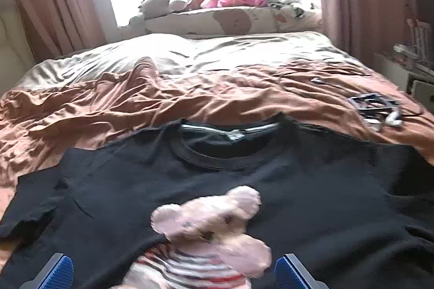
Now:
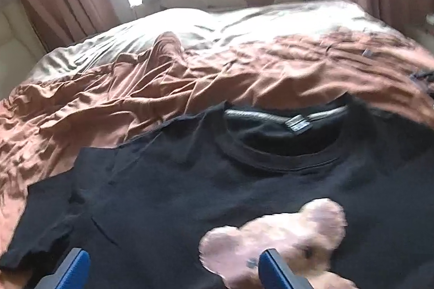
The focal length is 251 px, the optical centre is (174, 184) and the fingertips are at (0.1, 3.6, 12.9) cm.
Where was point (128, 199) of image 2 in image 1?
[101, 186]
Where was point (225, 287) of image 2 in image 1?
[166, 239]
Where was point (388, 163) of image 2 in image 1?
[309, 164]
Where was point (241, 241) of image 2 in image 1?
[181, 213]
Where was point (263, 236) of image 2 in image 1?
[198, 210]
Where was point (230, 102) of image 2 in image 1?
[186, 118]
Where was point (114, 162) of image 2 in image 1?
[93, 161]
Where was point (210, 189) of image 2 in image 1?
[163, 180]
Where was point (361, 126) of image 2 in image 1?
[289, 137]
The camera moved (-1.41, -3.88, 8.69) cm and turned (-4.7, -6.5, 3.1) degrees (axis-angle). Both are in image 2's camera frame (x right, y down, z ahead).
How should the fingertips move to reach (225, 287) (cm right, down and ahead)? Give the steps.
In image 1: (166, 239)
Lens distortion: too large to triangulate
Depth by eye ≈ 17.1 cm
Right of the camera ≈ 3.7 cm
Down from the camera ≈ 7.6 cm
From the fingertips = (right, down, depth) − fingertips = (3.7, 7.6, 17.1) − (0.1, 3.6, 12.9) = (3.6, 4.0, 4.2) cm
Between the fingers? no
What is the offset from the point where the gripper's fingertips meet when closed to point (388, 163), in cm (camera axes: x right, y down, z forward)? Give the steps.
In image 1: (309, 164)
Lens distortion: too large to triangulate
Depth by eye ≈ 19.5 cm
Right of the camera ≈ 23.1 cm
Down from the camera ≈ -2.3 cm
From the fingertips = (right, down, depth) − fingertips = (23.1, -2.3, 19.5) − (0.1, 3.6, 12.9) = (23.0, -5.9, 6.6) cm
Between the fingers? no
